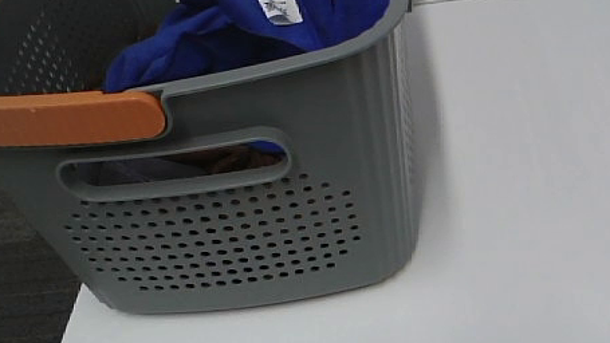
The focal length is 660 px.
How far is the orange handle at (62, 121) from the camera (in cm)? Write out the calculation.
Real span ≈ 2.5 cm
Endpoints: (61, 93), (64, 145)
Apparent span = sqrt((64 - 61)^2 + (145 - 93)^2) = 52 px
Distance from the camera = focal length * real span / apparent span = 660 * 2.5 / 52 = 31.7 cm
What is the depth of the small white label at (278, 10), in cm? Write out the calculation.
Real span ≈ 3.3 cm
Endpoints: (262, 9), (300, 12)
Apparent span = sqrt((300 - 262)^2 + (12 - 9)^2) = 38 px
Distance from the camera = focal length * real span / apparent span = 660 * 3.3 / 38 = 57.3 cm
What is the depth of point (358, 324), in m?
0.438
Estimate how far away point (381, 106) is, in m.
0.345
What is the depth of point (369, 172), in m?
0.372
